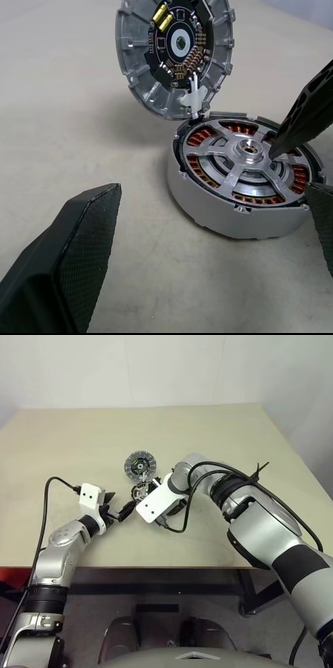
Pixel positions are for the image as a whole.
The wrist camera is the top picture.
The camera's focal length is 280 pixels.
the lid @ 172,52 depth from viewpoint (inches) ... 5
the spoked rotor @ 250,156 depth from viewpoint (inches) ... 5
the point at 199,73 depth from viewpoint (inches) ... 5
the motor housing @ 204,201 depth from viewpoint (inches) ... 4
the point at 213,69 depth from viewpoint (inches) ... 5
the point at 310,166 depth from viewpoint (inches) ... 5
